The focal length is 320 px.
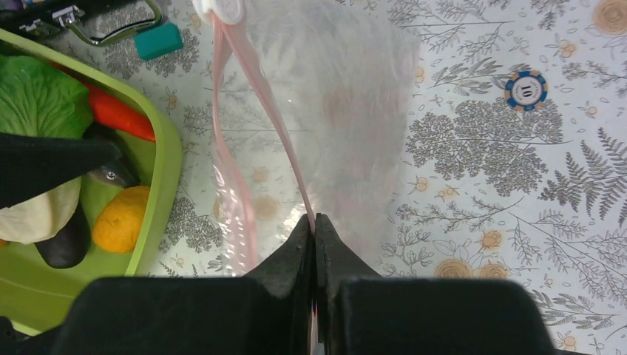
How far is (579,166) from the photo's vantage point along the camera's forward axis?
1.054ft

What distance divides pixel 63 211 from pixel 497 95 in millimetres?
460

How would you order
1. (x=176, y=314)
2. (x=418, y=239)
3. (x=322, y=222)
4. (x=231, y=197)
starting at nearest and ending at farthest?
(x=176, y=314), (x=322, y=222), (x=418, y=239), (x=231, y=197)

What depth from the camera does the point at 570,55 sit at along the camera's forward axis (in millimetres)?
315

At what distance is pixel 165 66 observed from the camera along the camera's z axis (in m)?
0.371

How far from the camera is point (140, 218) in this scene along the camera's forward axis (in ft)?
1.060

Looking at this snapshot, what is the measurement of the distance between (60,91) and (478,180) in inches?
16.82

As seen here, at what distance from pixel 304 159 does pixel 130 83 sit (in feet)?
0.751

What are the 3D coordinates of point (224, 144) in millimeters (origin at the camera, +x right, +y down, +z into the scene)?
(-106, -42, 366)

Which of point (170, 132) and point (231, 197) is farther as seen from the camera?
point (231, 197)

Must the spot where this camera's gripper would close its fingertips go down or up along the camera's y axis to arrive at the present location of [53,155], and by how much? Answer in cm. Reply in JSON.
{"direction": "up", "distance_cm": 3.2}

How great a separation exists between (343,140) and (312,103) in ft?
0.173

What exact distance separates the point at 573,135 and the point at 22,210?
21.21 inches

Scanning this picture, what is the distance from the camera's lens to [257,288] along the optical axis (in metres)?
0.035

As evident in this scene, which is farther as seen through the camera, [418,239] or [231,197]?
[231,197]

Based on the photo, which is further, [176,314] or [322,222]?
[322,222]

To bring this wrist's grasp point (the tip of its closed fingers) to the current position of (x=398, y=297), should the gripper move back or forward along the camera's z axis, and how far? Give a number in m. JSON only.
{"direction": "back", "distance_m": 0.117}

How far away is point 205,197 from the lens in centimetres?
37.6

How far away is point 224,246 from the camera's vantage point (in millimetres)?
377

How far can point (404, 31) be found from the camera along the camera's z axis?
0.334m

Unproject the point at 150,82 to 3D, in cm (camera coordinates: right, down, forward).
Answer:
(-19.6, -11.6, 37.5)

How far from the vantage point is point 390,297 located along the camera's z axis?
0.106 feet

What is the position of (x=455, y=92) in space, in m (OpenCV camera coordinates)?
(0.145, -0.093, 0.332)

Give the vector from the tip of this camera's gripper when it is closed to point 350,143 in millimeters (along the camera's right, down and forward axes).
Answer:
(37, -59, 201)

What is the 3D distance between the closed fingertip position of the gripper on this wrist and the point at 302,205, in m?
0.213

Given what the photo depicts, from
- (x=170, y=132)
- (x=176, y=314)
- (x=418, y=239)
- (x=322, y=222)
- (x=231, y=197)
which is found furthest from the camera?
(x=231, y=197)

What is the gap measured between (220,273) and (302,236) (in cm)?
30.4
